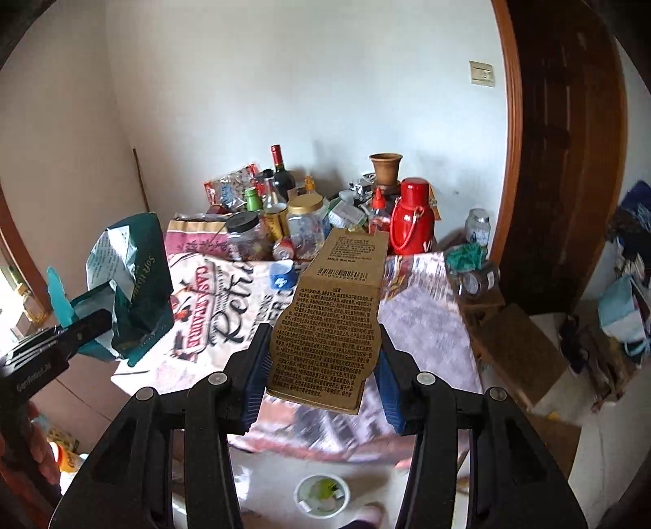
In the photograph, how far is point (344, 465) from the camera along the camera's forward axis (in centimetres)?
30.3

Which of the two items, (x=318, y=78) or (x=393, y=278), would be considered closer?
(x=393, y=278)

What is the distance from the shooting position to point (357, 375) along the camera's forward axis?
0.299 feet

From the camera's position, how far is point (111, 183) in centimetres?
74.8

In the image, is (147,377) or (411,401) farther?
(147,377)

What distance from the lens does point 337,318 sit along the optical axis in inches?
4.03

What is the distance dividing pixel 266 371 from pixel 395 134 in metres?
0.81

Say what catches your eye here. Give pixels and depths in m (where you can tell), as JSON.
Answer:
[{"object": "red flask", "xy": [411, 219], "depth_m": 0.505}, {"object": "clay pot", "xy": [385, 167], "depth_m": 0.554}, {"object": "dark wooden door", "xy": [570, 142]}, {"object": "table", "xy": [427, 325], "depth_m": 0.431}, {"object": "small white cup", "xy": [322, 494]}, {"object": "flattened brown cardboard box", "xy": [328, 325], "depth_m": 0.101}]

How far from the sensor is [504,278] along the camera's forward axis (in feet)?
4.38

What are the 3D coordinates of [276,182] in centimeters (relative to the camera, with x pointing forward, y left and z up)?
(66.3, 11.6, 24.2)

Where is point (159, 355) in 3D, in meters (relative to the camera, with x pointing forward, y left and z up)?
(0.467, 0.364, -0.196)

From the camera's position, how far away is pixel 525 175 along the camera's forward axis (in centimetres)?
89.6

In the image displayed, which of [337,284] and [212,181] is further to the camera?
[212,181]

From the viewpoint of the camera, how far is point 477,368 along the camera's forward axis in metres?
0.34

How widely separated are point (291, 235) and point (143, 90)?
3.014 ft

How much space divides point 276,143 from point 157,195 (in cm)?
62.8

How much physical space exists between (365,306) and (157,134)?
111.8 cm

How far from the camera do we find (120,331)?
0.417 feet
